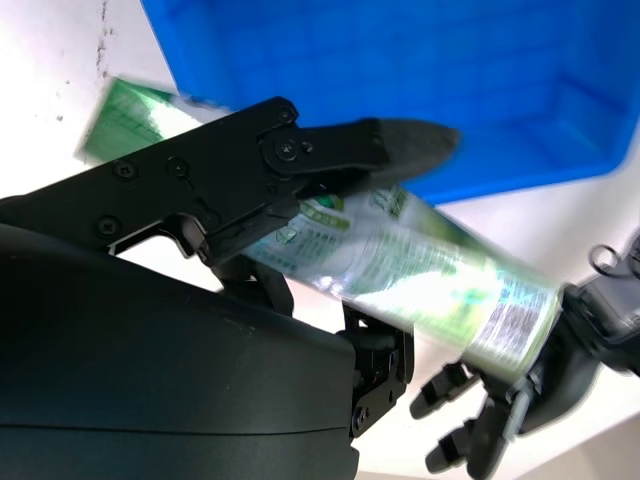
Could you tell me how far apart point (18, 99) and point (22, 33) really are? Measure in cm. 4.4
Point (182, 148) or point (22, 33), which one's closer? point (182, 148)
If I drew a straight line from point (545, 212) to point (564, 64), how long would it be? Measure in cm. 12.2
